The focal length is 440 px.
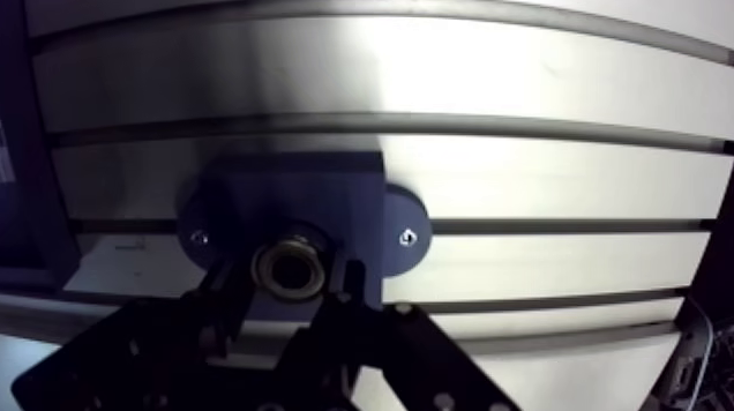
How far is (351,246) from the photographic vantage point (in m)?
0.18

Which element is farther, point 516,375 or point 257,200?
point 516,375

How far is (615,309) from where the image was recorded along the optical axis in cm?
23.5

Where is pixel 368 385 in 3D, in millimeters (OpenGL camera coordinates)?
(1, -105, -244)

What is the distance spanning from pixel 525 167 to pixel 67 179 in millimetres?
228

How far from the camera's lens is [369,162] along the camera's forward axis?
0.577 feet

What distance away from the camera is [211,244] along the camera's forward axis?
194 mm

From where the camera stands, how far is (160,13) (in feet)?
0.54

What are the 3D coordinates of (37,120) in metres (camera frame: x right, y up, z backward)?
(-0.164, 0.044, -0.172)

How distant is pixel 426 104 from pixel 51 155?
18.8 cm

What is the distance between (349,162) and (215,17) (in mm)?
84

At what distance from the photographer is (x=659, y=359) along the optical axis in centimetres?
23.9

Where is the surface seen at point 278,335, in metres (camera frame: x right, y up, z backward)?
(-0.050, -0.073, -0.239)

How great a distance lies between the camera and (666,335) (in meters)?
0.23

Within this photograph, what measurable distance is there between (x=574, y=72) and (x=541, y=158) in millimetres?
43

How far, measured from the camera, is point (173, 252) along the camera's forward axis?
212mm

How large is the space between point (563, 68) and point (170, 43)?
168 millimetres

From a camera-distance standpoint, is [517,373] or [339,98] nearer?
[339,98]

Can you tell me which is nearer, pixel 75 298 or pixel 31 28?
pixel 31 28

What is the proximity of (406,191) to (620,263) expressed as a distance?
0.13m

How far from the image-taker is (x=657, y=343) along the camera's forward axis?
9.17 inches
